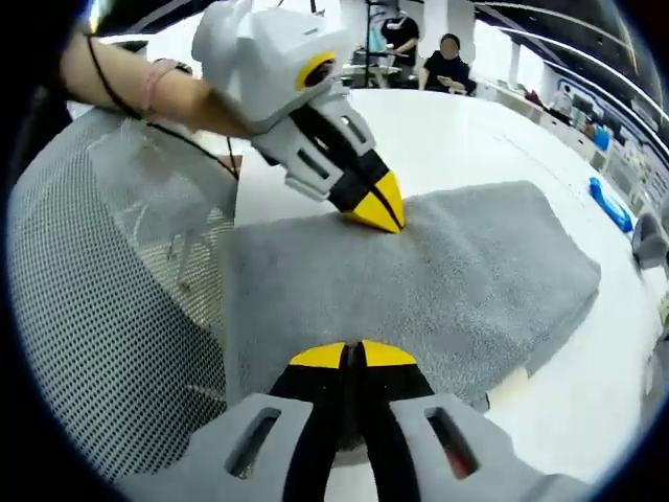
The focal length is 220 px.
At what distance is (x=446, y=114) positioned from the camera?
0.464m

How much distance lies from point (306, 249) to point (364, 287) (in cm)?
5.1

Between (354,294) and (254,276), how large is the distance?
0.233 ft

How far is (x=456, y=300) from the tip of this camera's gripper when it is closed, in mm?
63

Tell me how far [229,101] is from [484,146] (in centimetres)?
42.5

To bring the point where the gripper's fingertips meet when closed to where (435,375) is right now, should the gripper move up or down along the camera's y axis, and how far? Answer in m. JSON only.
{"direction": "down", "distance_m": 0.020}

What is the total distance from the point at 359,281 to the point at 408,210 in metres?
0.089

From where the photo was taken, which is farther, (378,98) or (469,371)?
(378,98)

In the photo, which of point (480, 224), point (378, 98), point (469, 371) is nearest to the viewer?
point (469, 371)

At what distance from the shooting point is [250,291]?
0.457 feet

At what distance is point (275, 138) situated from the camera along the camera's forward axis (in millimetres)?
124

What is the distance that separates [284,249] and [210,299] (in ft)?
0.231

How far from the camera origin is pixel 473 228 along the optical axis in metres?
0.175

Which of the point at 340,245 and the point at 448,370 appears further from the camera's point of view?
the point at 340,245

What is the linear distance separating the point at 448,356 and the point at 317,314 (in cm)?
8.5

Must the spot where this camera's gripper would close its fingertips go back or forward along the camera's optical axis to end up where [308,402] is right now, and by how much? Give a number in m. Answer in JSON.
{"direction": "back", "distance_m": 0.070}

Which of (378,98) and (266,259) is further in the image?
(378,98)

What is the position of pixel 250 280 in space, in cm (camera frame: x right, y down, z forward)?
(-6.8, 2.6, 14.4)

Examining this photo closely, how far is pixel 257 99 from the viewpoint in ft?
0.274

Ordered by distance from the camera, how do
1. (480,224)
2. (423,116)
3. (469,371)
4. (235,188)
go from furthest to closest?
1. (423,116)
2. (235,188)
3. (480,224)
4. (469,371)

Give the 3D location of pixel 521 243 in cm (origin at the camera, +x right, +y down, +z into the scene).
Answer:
(16.2, -0.1, 15.9)

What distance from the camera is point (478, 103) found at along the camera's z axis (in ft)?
2.242

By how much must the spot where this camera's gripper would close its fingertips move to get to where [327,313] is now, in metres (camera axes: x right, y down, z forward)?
(-0.023, -0.013, 0.003)

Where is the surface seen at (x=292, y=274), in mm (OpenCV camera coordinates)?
(-37, 21, 147)

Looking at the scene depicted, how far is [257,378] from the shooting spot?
0.105 m

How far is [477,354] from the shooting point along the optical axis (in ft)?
0.348

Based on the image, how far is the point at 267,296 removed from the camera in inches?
5.41
